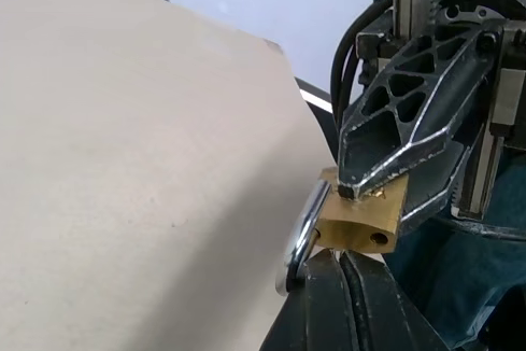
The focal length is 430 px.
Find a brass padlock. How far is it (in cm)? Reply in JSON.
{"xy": [360, 225], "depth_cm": 9.2}
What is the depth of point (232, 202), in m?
0.280
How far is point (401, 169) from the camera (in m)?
0.102
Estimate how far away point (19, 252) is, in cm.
18.0
